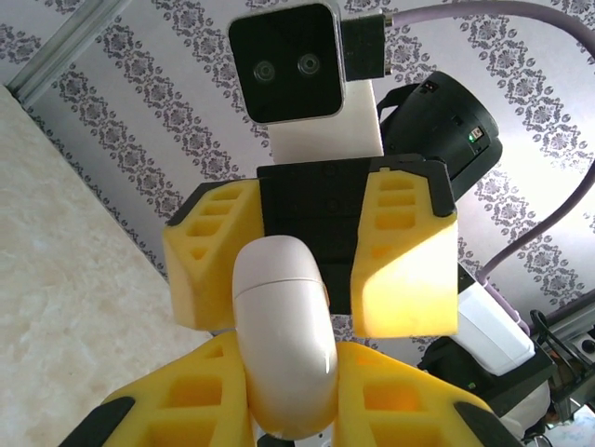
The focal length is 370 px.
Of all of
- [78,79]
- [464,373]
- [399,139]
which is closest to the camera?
[399,139]

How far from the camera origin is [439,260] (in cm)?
9.3

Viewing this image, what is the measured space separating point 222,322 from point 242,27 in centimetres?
10.9

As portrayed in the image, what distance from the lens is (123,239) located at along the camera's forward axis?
2.239 ft

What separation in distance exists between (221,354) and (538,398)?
0.470m

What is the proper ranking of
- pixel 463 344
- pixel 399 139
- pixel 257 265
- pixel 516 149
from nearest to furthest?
1. pixel 257 265
2. pixel 399 139
3. pixel 463 344
4. pixel 516 149

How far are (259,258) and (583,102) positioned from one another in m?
0.800

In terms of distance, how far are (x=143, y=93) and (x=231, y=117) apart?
182 millimetres

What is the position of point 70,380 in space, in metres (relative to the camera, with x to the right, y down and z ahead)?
(-0.266, 0.185, 0.435)

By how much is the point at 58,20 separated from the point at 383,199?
2.616ft

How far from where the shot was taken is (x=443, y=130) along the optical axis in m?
0.208

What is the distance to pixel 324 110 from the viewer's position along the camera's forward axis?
152 mm

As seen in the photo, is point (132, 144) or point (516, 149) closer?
point (516, 149)

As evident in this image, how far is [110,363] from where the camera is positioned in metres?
0.495

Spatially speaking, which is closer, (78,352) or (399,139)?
(399,139)

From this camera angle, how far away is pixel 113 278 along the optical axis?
602 mm

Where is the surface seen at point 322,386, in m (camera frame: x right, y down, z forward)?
(0.006, 0.031, 0.071)

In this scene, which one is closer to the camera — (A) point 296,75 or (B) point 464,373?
(A) point 296,75

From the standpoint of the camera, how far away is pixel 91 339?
49.5 centimetres

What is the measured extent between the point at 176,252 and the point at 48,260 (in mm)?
516

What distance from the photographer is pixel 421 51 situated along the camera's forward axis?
64.9 cm

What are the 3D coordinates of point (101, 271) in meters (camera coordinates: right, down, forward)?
(-0.306, 0.072, 0.587)

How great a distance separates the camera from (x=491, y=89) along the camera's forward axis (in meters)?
0.651
